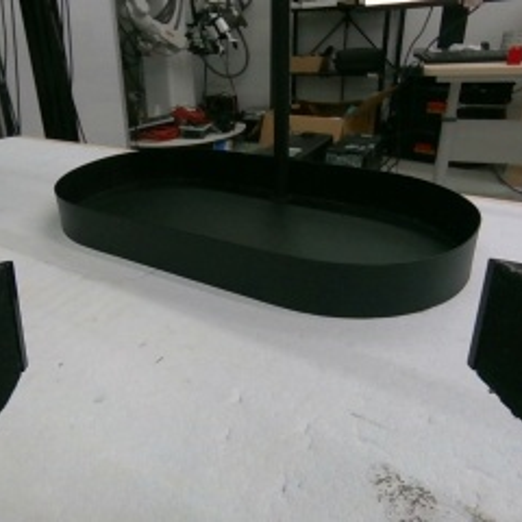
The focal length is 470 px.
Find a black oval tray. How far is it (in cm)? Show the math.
Location: (344, 246)
Opposite edges: (59, 203), (471, 260)
Apparent size = √((471 − 59)² + (260 − 203)²) = 416 px
Actual size ≈ 24.4 cm
Distance = focal length × actual size / apparent size = 470 × 24.4 / 416 = 27.6 cm
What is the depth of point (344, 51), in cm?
266.1
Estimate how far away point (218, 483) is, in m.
0.15
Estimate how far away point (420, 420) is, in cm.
16.8
